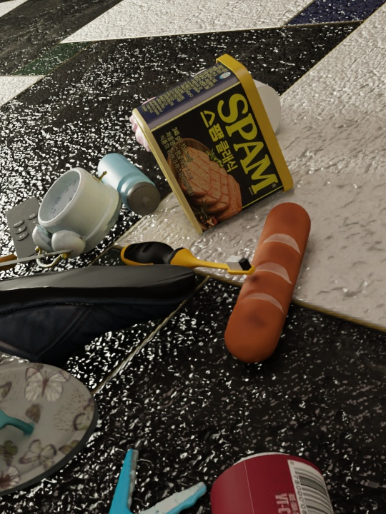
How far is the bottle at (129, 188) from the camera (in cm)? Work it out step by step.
Edge pixels: (101, 158), (155, 209)
True size across the line of sight ~ 8.4 cm
Size in the image = sqrt((155 - 101)**2 + (209 - 158)**2) = 74 px
Focal length ~ 660 px
Distance from the camera = focal length * true size / size in the image = 660 * 8.4 / 74 = 74.9 cm
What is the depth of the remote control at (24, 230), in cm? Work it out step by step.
Edge pixels: (21, 202), (32, 254)
True size across the line of sight ~ 6.4 cm
Size in the image = sqrt((32 - 21)**2 + (254 - 202)**2) = 53 px
Distance from the camera = focal length * true size / size in the image = 660 * 6.4 / 53 = 79.7 cm
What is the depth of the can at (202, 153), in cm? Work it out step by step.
Edge pixels: (178, 84), (251, 206)
True size across the line of sight ~ 13.5 cm
Size in the image = sqrt((251 - 178)**2 + (206 - 84)**2) = 142 px
Distance from the camera = focal length * true size / size in the image = 660 * 13.5 / 142 = 62.7 cm
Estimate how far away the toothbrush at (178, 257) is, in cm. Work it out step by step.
Edge pixels: (120, 250), (250, 263)
True size across the line of sight ~ 11.3 cm
Size in the image = sqrt((250 - 120)**2 + (263 - 250)**2) = 131 px
Distance from the camera = focal length * true size / size in the image = 660 * 11.3 / 131 = 56.9 cm
